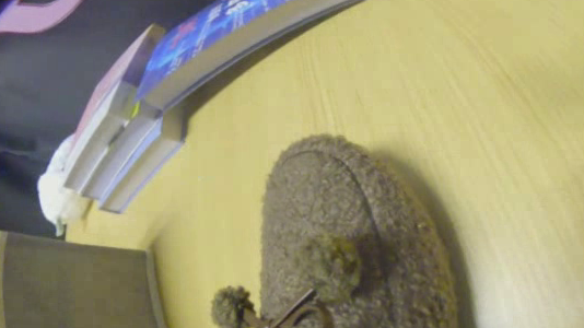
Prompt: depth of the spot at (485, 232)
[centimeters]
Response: 14 cm

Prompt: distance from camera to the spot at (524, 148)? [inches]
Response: 6 in

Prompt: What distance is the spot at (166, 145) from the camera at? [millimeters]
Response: 386 mm

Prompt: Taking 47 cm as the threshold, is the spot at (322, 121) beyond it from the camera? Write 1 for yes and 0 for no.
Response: 0

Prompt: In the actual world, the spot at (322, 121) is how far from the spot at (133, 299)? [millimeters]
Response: 240 mm

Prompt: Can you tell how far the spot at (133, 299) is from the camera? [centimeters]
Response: 29 cm

